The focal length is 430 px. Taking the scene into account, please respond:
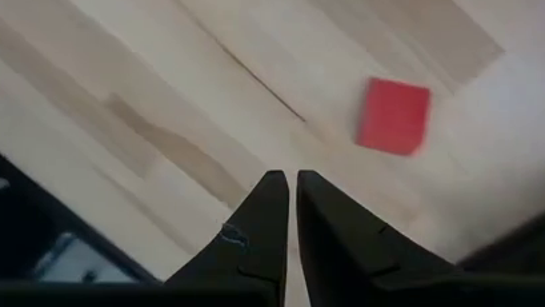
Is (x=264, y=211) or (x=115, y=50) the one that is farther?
(x=115, y=50)

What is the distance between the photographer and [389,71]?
217 millimetres

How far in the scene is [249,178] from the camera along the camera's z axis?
0.883 ft

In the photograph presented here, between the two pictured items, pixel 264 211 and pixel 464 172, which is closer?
pixel 264 211

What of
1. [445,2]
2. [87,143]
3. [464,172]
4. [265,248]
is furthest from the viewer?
[87,143]

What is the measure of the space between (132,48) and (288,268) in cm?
17.4

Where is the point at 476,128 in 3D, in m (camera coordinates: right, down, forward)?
(0.103, -0.013, 0.221)

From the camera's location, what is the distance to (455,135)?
225 mm

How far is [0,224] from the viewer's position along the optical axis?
0.339 meters

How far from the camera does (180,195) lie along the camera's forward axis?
0.951 feet

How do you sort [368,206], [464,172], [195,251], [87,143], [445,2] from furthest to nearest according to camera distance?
[195,251], [87,143], [368,206], [464,172], [445,2]

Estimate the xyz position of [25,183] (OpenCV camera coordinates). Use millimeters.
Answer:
(-185, 22, 318)

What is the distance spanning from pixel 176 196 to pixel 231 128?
0.069m

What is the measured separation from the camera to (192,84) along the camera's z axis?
0.246 metres

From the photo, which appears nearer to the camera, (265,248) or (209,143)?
(265,248)

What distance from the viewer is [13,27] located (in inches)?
10.04

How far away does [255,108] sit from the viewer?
24.5cm

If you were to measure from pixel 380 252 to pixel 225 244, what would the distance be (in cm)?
2.4

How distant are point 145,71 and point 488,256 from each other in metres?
0.223

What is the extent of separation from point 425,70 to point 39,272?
32.3 centimetres

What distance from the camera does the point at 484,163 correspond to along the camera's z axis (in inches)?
9.01

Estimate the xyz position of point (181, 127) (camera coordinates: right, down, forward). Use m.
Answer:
(-0.056, -0.016, 0.263)

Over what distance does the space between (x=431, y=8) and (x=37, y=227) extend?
1.037ft
